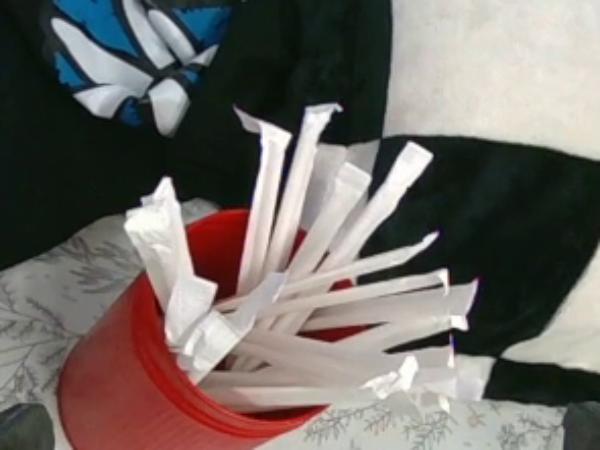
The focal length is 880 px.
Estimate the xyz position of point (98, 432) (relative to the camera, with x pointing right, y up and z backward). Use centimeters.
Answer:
(-10.3, -10.7, -44.3)

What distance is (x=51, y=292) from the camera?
51.0 centimetres

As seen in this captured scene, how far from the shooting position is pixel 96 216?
1.734 ft

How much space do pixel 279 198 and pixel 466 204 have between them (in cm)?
15.0

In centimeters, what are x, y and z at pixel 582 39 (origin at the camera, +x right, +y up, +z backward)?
(17.4, 11.3, -54.4)

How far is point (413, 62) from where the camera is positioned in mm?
529

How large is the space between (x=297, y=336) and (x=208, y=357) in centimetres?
6.9

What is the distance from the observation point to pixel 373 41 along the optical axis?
21.37 inches

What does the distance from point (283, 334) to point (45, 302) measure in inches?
7.01

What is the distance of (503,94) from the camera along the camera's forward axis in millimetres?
519

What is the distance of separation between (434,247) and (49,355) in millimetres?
227

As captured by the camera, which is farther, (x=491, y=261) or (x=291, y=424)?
(x=491, y=261)

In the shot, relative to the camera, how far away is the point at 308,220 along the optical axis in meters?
0.423

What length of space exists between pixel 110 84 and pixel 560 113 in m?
0.277

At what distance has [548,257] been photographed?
52.6 cm

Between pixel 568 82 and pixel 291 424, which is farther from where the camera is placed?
pixel 568 82

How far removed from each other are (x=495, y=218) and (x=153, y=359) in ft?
0.768

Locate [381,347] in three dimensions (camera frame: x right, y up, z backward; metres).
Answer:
(0.038, -0.057, -0.402)

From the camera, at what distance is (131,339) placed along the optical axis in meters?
0.382

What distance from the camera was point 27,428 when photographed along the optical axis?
13.5 centimetres
